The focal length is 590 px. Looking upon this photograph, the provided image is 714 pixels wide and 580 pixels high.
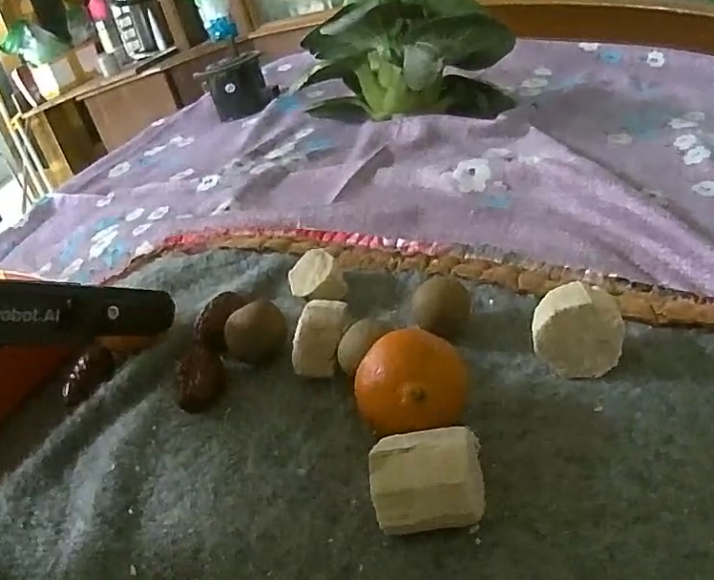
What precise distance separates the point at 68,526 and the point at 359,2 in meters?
0.395

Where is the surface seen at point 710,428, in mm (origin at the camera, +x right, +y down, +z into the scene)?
(109, 36, 154)

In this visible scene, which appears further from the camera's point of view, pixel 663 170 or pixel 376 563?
pixel 663 170

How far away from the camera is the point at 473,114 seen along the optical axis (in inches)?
16.28

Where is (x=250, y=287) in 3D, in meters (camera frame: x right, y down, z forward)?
(-0.048, -0.002, 0.269)

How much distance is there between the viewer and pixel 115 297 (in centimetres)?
20.2

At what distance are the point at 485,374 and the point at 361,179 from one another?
7.64 inches

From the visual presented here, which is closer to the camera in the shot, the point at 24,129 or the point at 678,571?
the point at 678,571

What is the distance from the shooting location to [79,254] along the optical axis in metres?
0.410

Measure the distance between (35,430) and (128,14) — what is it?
187.3 cm

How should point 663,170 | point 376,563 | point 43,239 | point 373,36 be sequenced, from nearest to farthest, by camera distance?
point 376,563
point 663,170
point 373,36
point 43,239

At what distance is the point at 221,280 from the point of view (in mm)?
292

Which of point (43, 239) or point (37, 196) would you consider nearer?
point (43, 239)

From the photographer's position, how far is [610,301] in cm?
18.0

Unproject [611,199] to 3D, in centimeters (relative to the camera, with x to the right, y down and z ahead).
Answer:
(11.8, -4.9, 26.3)

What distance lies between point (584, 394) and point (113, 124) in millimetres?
1841

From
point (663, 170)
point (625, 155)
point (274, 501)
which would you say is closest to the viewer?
point (274, 501)

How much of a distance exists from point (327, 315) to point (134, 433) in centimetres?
9.0

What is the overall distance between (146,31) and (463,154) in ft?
5.683

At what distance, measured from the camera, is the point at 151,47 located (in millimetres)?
1734

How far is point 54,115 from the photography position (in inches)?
79.08

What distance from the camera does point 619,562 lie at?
0.422 feet

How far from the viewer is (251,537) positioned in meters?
0.164
